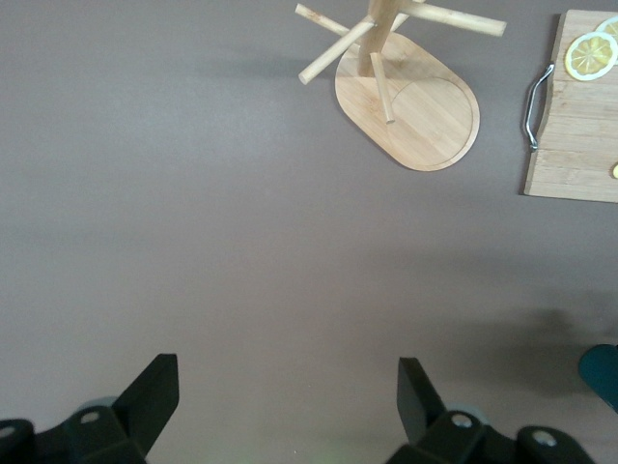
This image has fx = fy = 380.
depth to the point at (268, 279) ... 60 cm
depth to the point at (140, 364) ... 65 cm
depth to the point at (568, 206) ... 54 cm
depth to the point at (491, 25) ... 25 cm
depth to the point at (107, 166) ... 58 cm
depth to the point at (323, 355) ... 62 cm
